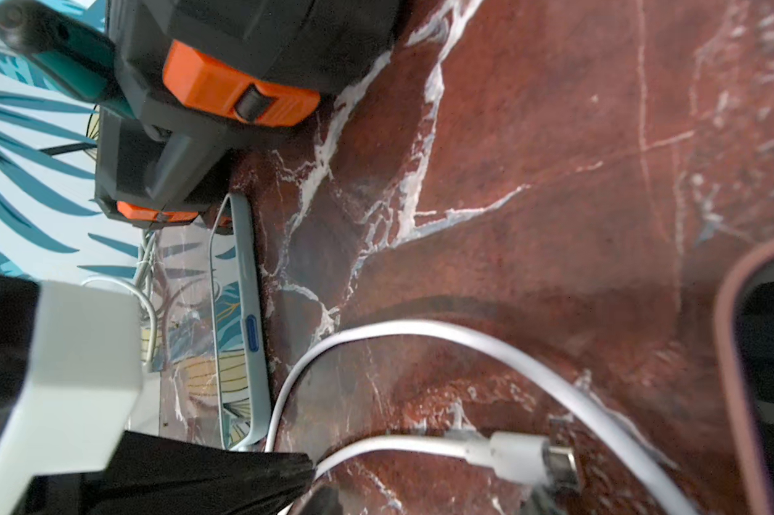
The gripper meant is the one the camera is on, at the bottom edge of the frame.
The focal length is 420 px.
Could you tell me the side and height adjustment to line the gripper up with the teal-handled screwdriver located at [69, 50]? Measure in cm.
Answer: left: 14.6 / up: 8.8
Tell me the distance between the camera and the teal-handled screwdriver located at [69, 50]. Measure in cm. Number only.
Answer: 16.7
